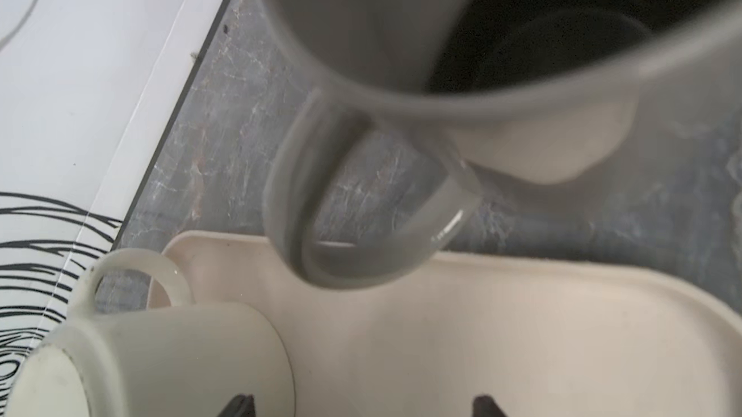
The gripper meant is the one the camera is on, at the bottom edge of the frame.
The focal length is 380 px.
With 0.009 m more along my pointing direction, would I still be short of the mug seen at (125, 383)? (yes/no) yes
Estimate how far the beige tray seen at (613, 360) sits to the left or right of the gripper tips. right 0.08 m
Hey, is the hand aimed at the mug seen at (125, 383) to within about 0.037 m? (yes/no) no
